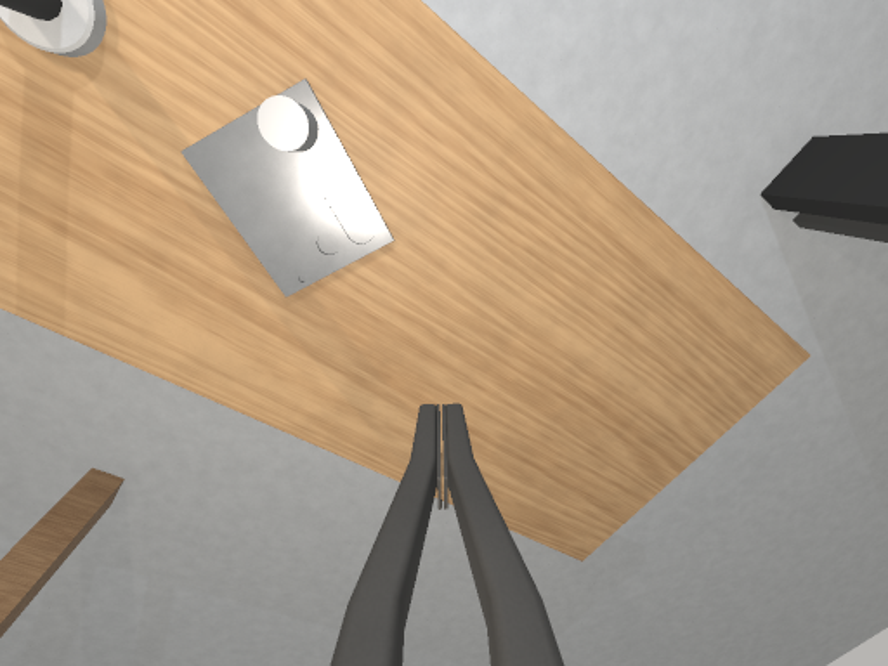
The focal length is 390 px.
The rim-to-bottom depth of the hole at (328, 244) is 0.6 cm.
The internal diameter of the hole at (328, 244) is 2.8 cm.
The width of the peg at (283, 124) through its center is 4.9 cm.
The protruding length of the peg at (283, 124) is 5.3 cm.
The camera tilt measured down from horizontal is 65 degrees.
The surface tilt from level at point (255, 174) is 0 degrees.
